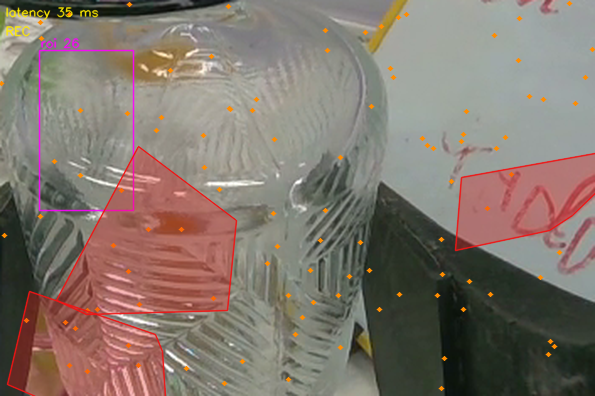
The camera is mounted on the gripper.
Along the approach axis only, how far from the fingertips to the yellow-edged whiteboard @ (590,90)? It's 11.5cm.
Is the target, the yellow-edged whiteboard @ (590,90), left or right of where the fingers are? It's right for the yellow-edged whiteboard @ (590,90).
